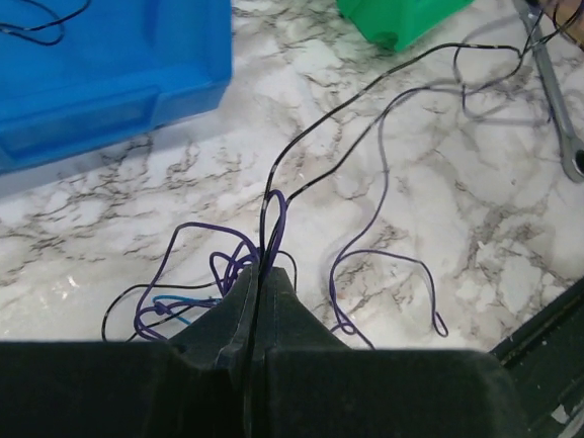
- For this image, determine the depth of the spot at pixel x=35, y=252. [cm]
- about 19.5 centimeters
- What's the depth of the spot at pixel x=4, y=268 in this frame, in cm?
- about 18.7 centimeters
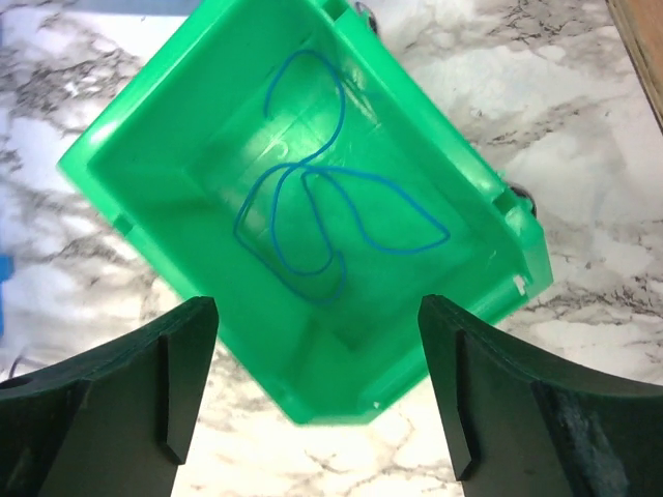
- For this image, determine the depth of the spot at pixel x=23, y=343. [cm]
- about 26.0 centimeters
- What's the depth of the spot at pixel x=494, y=252 in this frame, in cm?
- about 20.4 centimeters
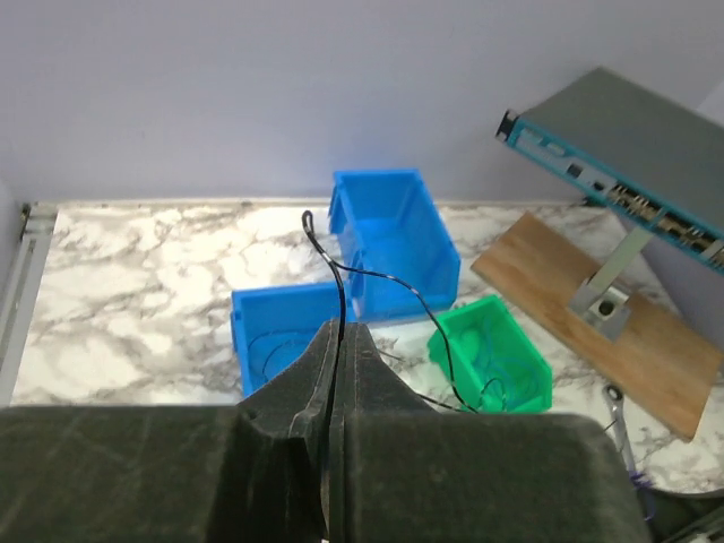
- For this image, determine the depth of the spot at pixel x=390, y=195. [cm]
- about 79.2 centimeters
- What's the depth of the spot at pixel x=296, y=348 in this frame, in cm?
- about 64.8 centimeters
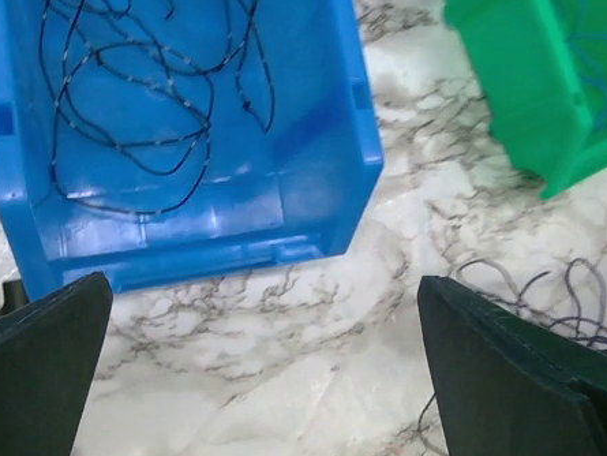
- For this image, determine the depth of the spot at pixel x=371, y=433. [cm]
- about 33.6 centimeters
- What's the depth of the spot at pixel x=213, y=309 in this frame, in cm?
- about 31.0 centimeters
